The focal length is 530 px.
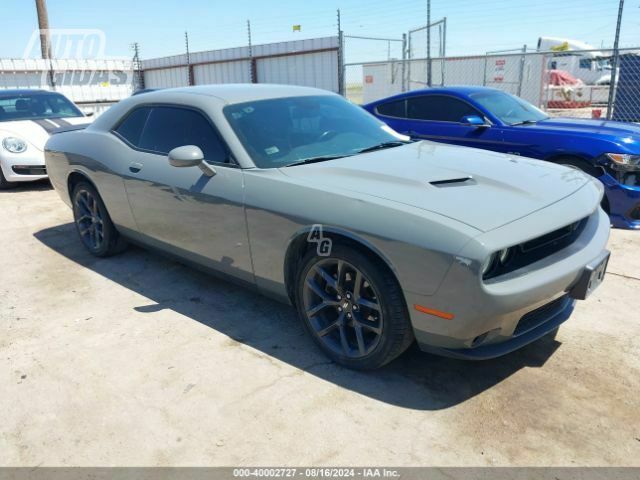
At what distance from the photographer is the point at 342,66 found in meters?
12.5

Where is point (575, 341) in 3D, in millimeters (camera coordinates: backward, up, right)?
(-3154, -605, 1523)

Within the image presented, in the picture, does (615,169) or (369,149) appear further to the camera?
(615,169)

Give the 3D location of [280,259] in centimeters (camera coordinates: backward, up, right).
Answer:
(-305, -11, -23)

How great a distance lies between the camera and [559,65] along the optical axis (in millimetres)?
27922

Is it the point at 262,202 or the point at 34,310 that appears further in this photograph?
the point at 34,310

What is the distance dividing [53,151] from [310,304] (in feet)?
11.5

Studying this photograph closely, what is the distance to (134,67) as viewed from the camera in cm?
2019

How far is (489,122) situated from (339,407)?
452 cm

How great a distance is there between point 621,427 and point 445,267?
110 cm

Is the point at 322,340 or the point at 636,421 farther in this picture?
the point at 322,340

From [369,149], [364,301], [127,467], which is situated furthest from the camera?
[369,149]

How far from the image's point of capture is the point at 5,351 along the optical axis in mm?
3293

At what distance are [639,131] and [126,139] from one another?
5116mm

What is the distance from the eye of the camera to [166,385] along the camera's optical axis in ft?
9.41

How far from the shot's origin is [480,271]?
224cm

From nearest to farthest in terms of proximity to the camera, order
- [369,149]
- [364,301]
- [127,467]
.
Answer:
[127,467], [364,301], [369,149]

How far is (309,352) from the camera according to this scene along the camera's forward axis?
3133 millimetres

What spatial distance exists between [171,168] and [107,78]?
17320 mm

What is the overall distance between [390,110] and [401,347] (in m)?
4.99

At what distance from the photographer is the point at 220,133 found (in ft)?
11.1

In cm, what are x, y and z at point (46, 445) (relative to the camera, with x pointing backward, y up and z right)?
(-245, -95, -127)

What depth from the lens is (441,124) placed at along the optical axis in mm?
6508
